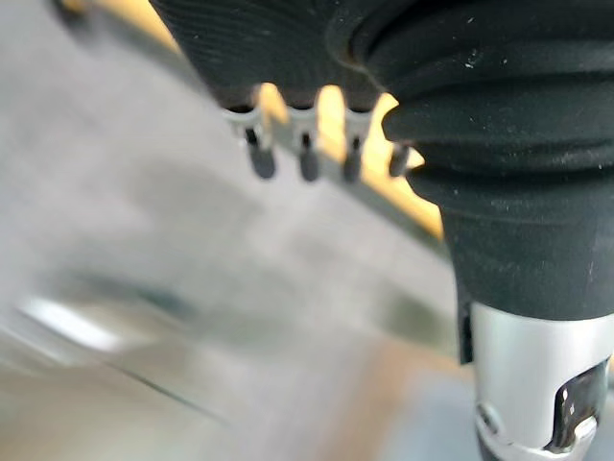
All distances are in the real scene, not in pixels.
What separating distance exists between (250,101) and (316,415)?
0.635 metres

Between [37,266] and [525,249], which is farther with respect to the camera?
[37,266]

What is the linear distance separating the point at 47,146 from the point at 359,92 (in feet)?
1.878

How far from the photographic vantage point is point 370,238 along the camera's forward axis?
0.700 meters

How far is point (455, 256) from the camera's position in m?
0.081

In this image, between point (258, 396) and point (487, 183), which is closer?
point (487, 183)

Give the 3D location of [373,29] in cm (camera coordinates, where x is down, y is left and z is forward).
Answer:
(-4.6, -1.3, 6.4)

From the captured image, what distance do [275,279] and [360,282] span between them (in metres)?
0.204

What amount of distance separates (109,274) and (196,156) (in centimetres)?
25.4

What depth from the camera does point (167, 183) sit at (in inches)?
20.73

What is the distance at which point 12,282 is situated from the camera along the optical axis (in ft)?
1.392

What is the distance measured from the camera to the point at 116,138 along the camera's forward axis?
0.502 m

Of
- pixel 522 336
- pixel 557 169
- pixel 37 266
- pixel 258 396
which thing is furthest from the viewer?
pixel 258 396

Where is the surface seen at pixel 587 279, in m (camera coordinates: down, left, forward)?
(0.008, -0.058, 0.062)

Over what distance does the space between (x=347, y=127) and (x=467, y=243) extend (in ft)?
0.295

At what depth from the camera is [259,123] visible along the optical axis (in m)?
0.137

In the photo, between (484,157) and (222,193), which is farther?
(222,193)

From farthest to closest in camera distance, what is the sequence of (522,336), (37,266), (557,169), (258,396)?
(258,396) → (37,266) → (522,336) → (557,169)

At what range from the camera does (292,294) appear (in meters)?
0.602

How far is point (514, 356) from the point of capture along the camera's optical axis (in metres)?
0.080

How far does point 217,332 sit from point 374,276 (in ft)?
1.214

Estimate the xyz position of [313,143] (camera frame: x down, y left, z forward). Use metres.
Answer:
(-0.055, 0.001, 0.165)

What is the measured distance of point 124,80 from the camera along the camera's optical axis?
1.700 ft
